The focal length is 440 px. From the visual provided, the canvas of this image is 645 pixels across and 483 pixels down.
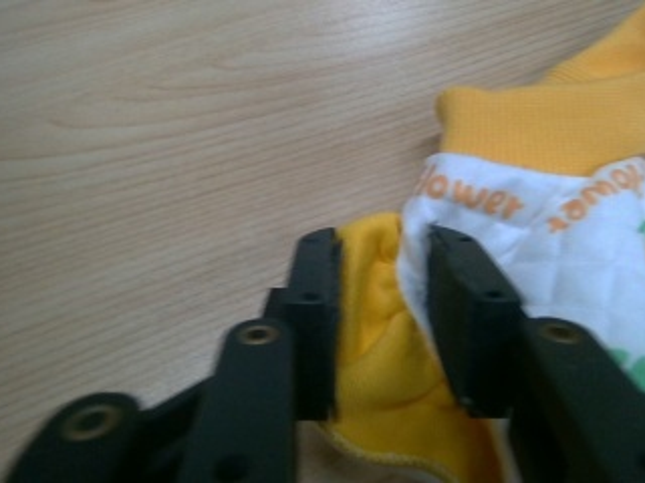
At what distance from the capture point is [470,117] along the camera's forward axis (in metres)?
0.10

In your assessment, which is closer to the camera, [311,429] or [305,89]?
[311,429]

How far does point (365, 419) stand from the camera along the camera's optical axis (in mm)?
84

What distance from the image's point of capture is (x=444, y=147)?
102mm

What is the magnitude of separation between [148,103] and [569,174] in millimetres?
124

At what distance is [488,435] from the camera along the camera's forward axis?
80mm

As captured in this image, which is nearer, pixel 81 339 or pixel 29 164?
pixel 81 339

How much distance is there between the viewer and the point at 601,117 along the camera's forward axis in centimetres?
10.0

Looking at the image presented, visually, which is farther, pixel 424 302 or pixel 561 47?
pixel 561 47

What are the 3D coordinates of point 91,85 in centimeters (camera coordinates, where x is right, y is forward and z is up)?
(-7.5, 14.5, 5.1)

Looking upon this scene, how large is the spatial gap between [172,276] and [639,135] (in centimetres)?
12.0

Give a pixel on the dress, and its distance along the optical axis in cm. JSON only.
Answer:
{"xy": [615, 232], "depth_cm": 8.7}

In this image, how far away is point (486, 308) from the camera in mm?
69

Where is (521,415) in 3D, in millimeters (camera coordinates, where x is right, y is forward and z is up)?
(31, 68, -28)

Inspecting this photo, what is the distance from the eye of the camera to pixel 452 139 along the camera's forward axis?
10.1 centimetres

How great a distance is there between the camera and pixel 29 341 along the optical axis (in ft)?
0.36

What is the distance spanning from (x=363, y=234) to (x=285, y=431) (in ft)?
0.18

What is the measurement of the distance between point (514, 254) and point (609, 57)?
0.08m
